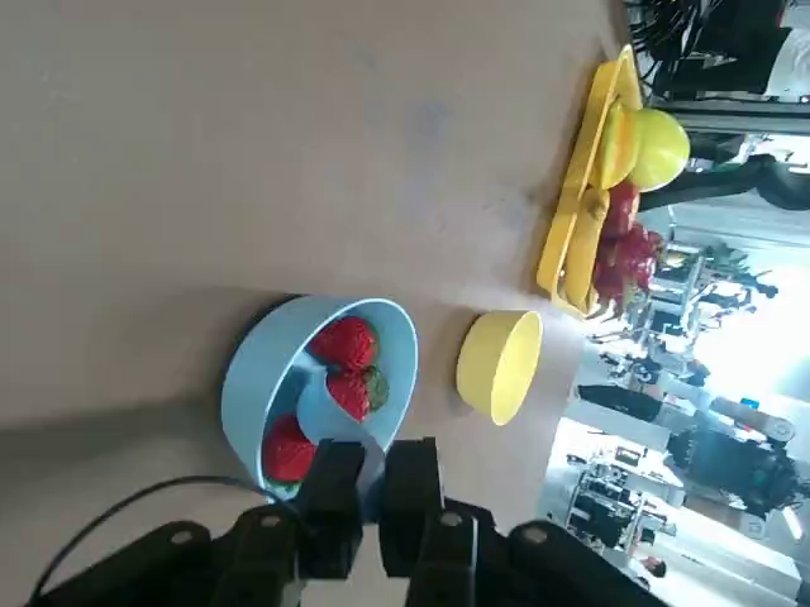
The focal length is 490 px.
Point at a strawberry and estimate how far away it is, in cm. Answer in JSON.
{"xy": [344, 344], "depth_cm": 27.2}
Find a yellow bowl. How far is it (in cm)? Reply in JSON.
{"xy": [499, 357], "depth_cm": 43.9}
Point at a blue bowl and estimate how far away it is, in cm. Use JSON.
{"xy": [271, 369], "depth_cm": 21.8}
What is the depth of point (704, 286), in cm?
558.4
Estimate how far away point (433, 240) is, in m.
0.38
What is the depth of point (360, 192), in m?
0.29
